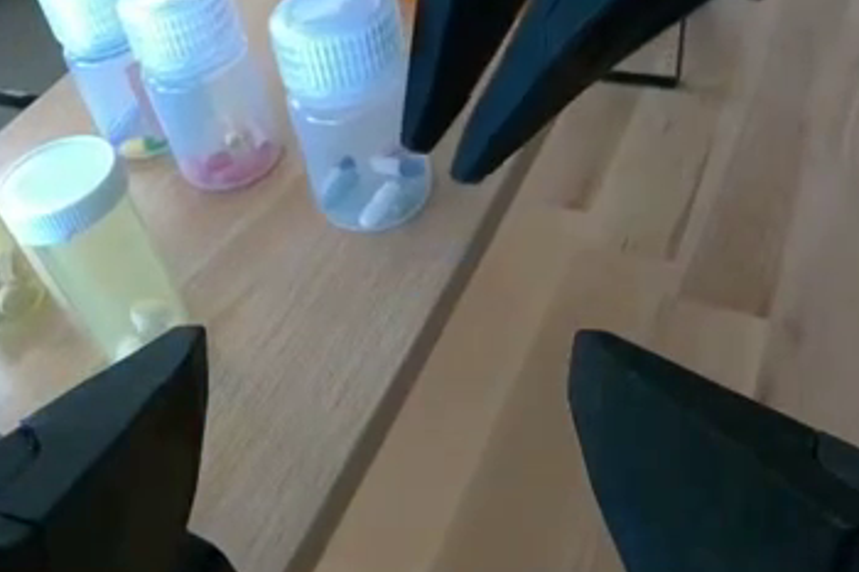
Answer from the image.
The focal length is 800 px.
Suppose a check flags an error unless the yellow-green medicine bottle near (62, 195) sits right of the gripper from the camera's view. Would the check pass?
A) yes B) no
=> B) no
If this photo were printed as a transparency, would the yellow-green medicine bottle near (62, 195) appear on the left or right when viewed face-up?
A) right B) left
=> B) left
